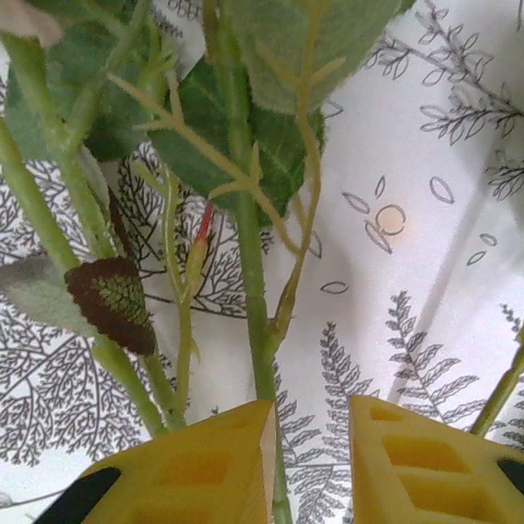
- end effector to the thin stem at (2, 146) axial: 0.5 inches
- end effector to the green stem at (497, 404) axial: 0.5 inches
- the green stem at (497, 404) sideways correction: right: 1.9 inches
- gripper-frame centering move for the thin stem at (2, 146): left: 2.4 inches, up: 2.2 inches
